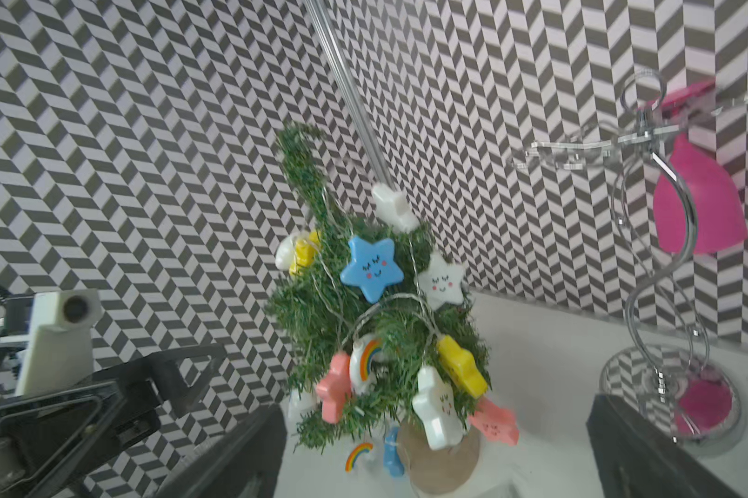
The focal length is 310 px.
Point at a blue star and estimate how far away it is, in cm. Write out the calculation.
Location: (371, 271)
Opposite edges: (349, 263), (403, 276)
Size in pixels = √((403 - 349)² + (276 - 263)²) = 56 px
Real size ≈ 5.5 cm
Distance = focal length × real size / size in pixels = 310 × 5.5 / 56 = 30.4 cm
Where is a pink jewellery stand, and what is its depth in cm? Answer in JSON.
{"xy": [684, 395], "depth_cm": 39.7}
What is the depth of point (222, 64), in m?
0.67
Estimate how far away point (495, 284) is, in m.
0.75
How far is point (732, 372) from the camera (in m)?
0.41
